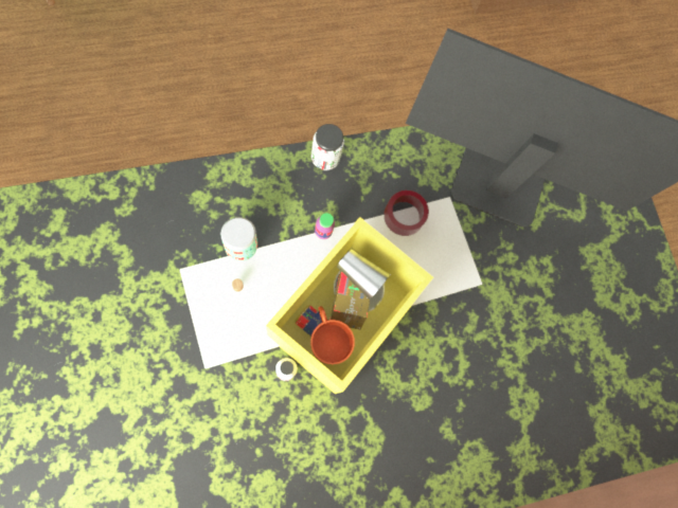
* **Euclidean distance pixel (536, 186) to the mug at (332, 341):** 2ft.
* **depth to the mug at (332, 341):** 4ft.
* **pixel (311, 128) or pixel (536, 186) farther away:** Pixel (311, 128).
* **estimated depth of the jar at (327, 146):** 4ft.
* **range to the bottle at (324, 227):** 4ft.
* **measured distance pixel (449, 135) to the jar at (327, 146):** 1ft.
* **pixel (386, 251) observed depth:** 4ft.
